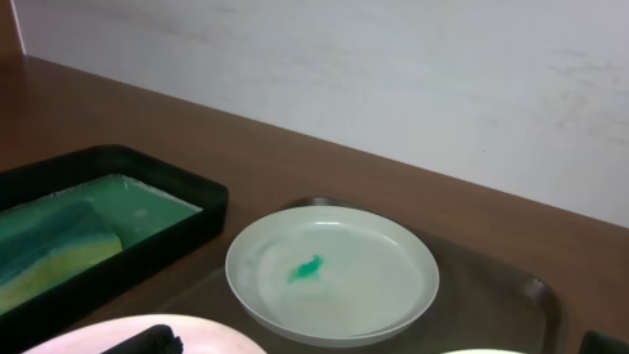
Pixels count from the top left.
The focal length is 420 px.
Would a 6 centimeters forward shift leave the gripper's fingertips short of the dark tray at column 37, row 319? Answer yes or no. yes
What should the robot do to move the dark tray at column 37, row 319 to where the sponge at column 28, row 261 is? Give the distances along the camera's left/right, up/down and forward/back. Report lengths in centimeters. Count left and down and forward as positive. (+4.2, -3.1, +4.2)
